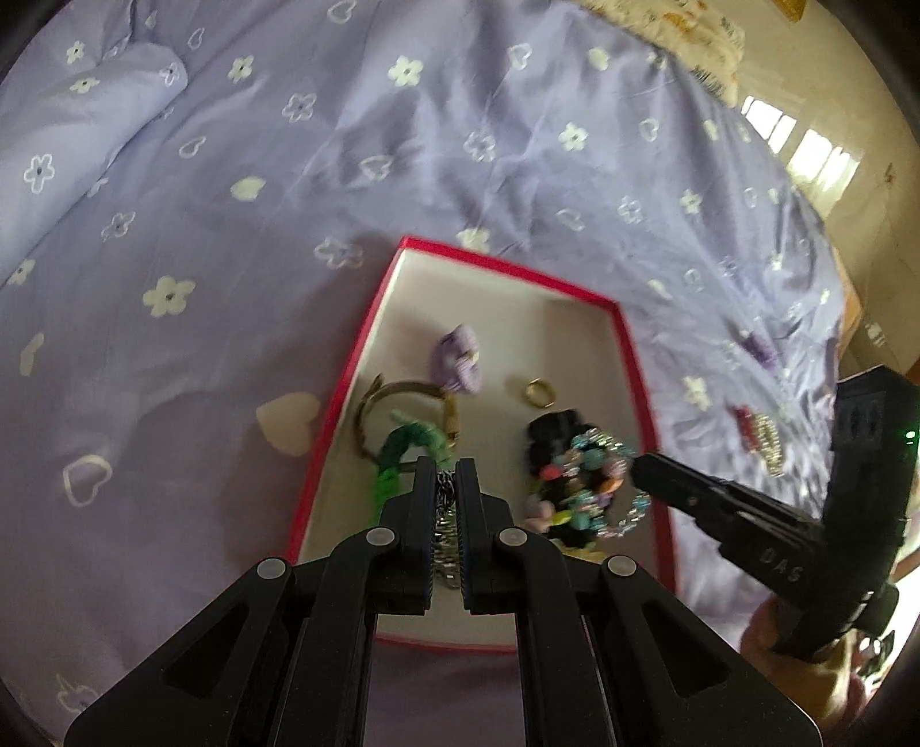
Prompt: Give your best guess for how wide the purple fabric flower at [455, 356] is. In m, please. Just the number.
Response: 0.032

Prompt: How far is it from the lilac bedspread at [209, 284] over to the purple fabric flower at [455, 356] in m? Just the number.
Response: 0.193

